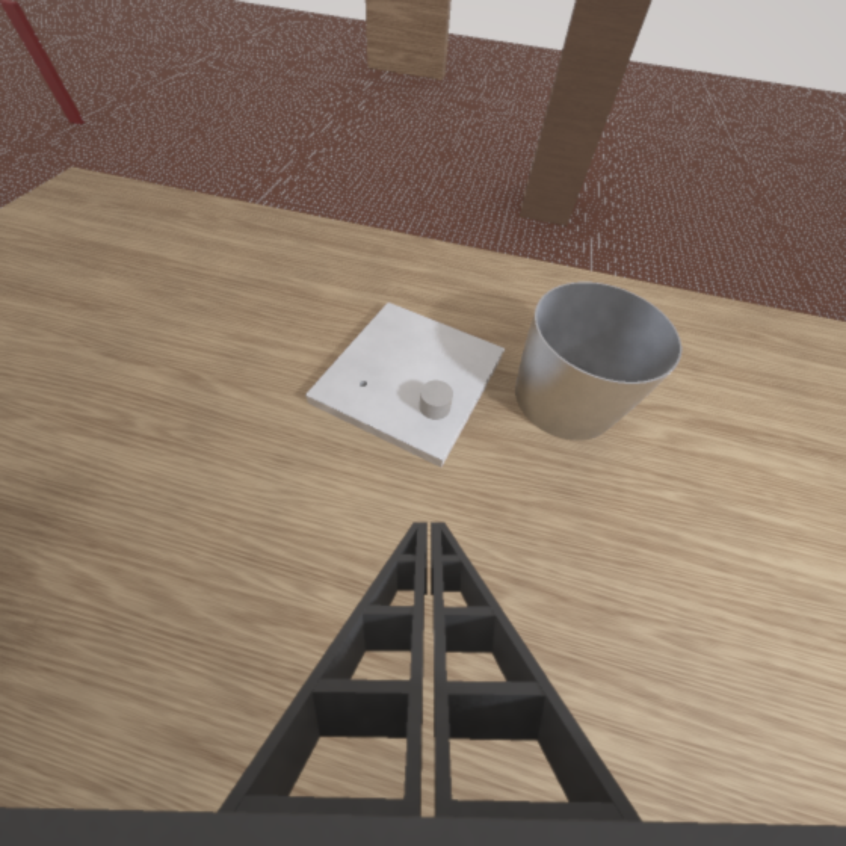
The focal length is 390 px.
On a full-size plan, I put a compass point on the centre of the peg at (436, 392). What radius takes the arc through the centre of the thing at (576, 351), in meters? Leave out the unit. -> 0.133
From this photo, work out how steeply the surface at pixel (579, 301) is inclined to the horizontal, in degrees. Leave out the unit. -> 87
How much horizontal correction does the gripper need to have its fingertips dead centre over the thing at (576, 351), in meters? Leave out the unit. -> 0.244
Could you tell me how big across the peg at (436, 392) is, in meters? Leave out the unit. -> 0.028
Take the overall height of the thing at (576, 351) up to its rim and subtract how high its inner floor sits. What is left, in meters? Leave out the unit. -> 0.089
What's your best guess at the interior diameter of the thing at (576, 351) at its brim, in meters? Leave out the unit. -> 0.112
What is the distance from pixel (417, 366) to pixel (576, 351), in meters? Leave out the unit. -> 0.164
